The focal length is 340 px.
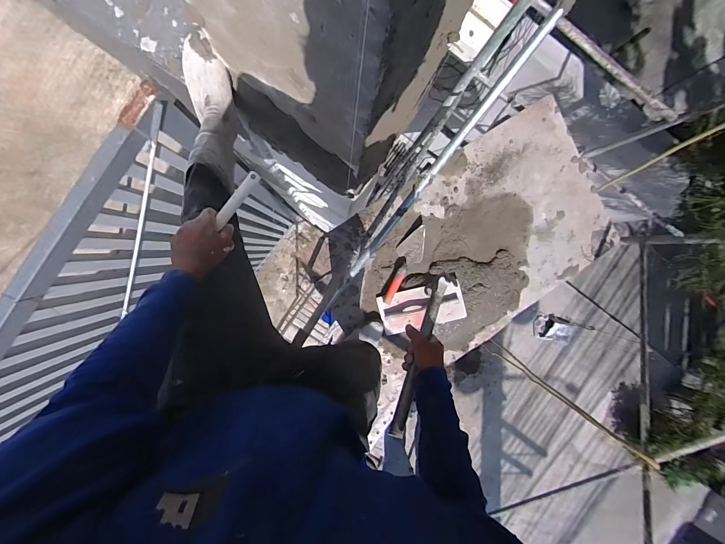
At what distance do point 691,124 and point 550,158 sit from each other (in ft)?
2.096

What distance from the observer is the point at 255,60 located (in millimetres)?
605

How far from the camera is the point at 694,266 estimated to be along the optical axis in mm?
1215

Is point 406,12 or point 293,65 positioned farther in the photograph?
point 293,65

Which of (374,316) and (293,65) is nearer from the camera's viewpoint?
(293,65)

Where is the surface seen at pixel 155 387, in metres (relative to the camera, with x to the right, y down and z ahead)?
(-0.250, 0.140, 0.412)

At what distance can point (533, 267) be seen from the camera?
4.529 ft

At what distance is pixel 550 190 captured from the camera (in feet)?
4.377

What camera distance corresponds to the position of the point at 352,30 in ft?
1.159

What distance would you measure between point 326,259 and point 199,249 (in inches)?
31.33

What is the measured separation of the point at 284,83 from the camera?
605mm

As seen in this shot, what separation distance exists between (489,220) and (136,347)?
1.229 metres

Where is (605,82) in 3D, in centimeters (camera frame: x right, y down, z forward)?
(122.4, -95.2, 171.3)

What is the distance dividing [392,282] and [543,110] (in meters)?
0.855

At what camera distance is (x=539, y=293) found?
4.553 ft

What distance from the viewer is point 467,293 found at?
51.95 inches

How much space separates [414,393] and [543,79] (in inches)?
79.40

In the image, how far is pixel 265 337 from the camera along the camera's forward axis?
646mm

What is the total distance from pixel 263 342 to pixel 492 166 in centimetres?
110.1

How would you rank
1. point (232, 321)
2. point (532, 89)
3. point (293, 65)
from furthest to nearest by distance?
point (532, 89)
point (232, 321)
point (293, 65)

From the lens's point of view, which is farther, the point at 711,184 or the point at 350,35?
the point at 711,184

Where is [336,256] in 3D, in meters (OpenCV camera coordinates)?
(-0.100, -0.061, 1.324)

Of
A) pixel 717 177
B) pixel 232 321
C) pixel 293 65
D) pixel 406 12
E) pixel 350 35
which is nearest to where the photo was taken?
pixel 406 12
